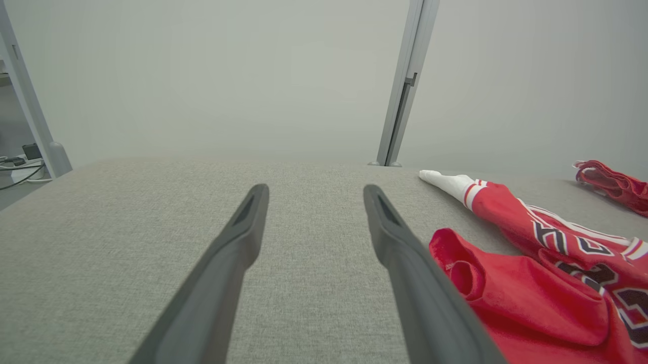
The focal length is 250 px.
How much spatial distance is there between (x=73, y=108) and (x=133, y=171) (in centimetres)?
52.4

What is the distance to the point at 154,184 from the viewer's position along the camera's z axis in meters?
0.342

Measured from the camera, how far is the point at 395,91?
2.167 ft

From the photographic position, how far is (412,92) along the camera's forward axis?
66.2cm

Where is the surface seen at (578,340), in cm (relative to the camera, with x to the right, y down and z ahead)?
(18.9, 12.2, 16.9)

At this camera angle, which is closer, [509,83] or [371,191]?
[371,191]

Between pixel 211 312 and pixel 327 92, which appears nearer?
pixel 211 312

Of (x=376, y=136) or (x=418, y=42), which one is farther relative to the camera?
(x=376, y=136)

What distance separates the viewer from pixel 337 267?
233mm

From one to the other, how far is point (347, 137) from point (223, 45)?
39.6 cm

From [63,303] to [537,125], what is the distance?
3.348ft

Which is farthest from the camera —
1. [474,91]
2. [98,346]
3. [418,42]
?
[474,91]

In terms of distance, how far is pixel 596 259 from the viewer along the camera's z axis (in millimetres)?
189

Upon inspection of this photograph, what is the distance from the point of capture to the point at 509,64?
62.6cm

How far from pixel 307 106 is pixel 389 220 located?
24.56 inches

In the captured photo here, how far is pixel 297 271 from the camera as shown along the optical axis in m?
0.227

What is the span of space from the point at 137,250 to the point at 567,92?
1011 millimetres

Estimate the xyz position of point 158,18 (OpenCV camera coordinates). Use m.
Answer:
(-0.384, -0.369, 0.562)

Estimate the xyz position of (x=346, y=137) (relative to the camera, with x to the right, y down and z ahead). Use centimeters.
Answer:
(6.8, -11.0, 71.8)

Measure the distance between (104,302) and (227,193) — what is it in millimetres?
165

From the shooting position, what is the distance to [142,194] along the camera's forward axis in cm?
31.6

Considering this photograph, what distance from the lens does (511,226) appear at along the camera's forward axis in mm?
247

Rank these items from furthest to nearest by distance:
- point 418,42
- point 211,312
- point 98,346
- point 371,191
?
1. point 418,42
2. point 98,346
3. point 371,191
4. point 211,312
